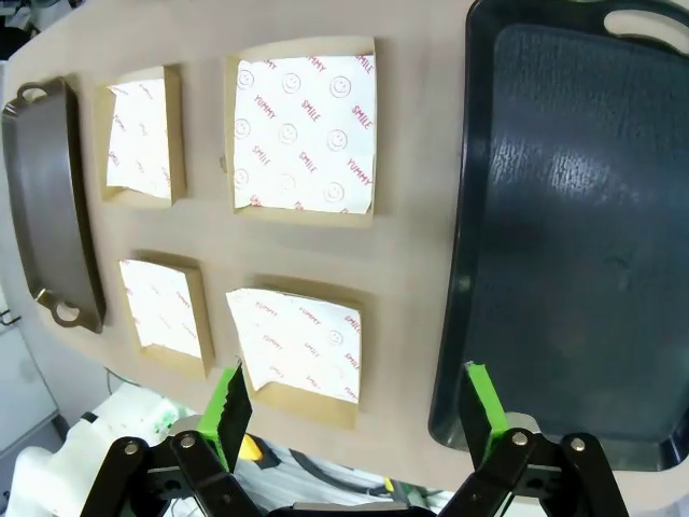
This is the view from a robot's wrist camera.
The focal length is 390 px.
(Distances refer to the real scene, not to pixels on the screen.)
[INFO] pixel (614, 142) to pixel (649, 61) straight line: 7 cm
[INFO] greater camera distance (pixel (38, 383), pixel (614, 142)): pixel (38, 383)
[INFO] dist pixel (181, 41) to pixel (38, 383): 434 cm
[INFO] camera range to pixel (593, 187): 24 cm
[INFO] pixel (181, 41) distance from lens: 32 cm
[INFO] pixel (62, 279) / pixel (593, 187) distance: 74 cm
[INFO] range to pixel (649, 61): 19 cm
